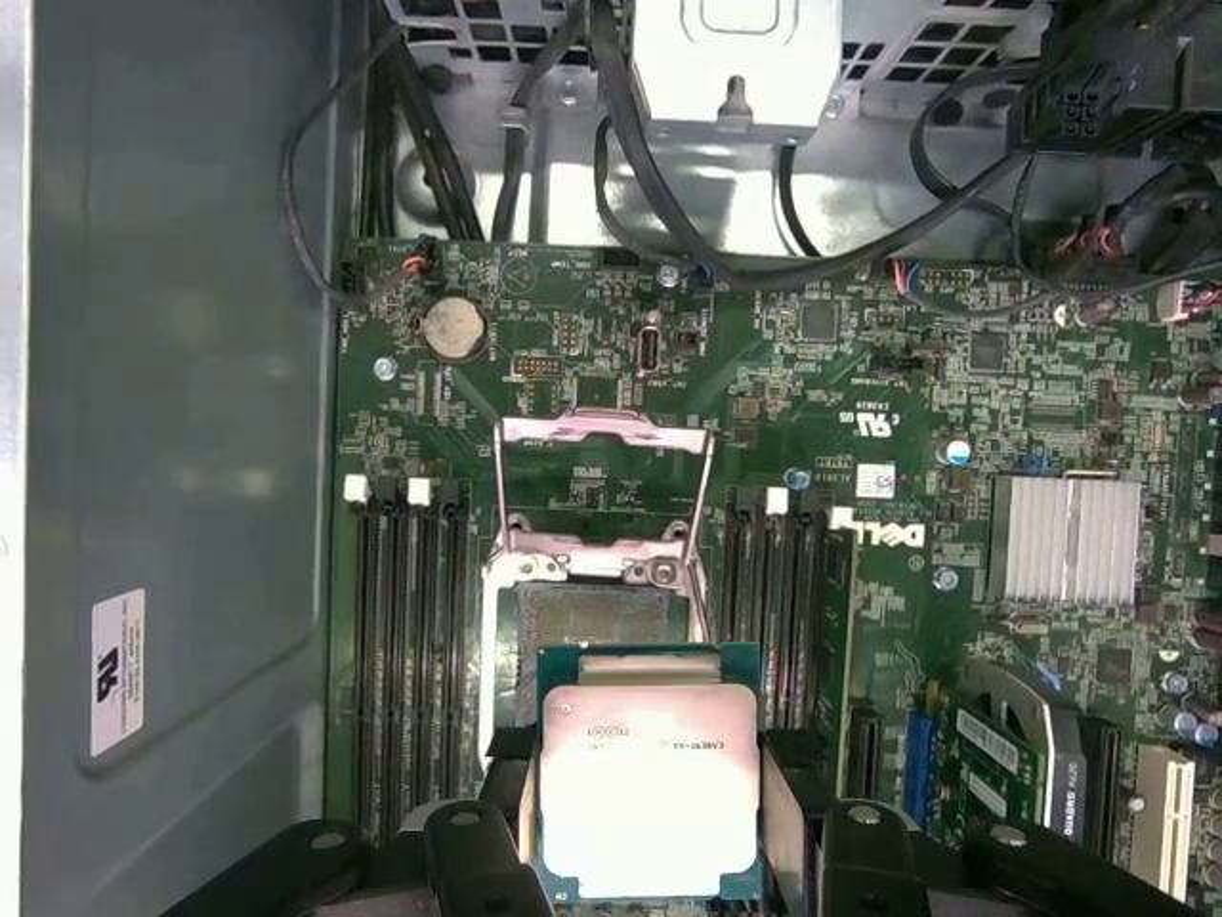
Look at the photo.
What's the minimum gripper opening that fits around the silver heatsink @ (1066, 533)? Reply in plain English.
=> For the silver heatsink @ (1066, 533), the width is 4.9 centimetres.
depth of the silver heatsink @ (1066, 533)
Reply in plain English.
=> The distance between the lens and the silver heatsink @ (1066, 533) is 25.4 centimetres.
